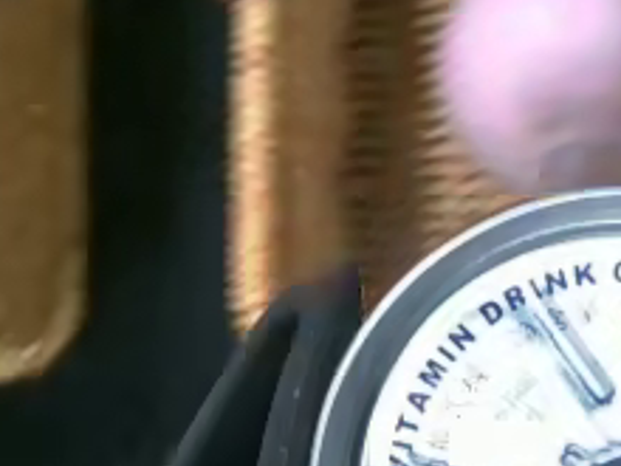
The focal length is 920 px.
(1) Report the depth difference of the spot at pixel [9, 100] with respect to the pale pinkish potato at [574, 57]. Give it in inches. Return JSON.
Solution: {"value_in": 2}
(2) The spot at pixel [182, 159] — depth, in inches? Return JSON.
Solution: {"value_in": 11}
(3) Let me know the depth of the spot at pixel [421, 433]. Give it in inches. Return JSON.
Solution: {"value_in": 4}
(4) Is the spot at pixel [173, 21] more than 20 inches from where the picture was taken? Return JSON.
Solution: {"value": false}
(5) Taking 30 inches as the threshold, is the spot at pixel [55, 368] beyond it from the camera? Return JSON.
Solution: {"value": false}
(6) What's the depth of the spot at pixel [221, 66] in this frame, in inches? Return JSON.
Solution: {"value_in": 11}
(7) Work out how far the spot at pixel [52, 196] is from the camera's viewpoint. Give it in inches. Return JSON.
Solution: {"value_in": 11}
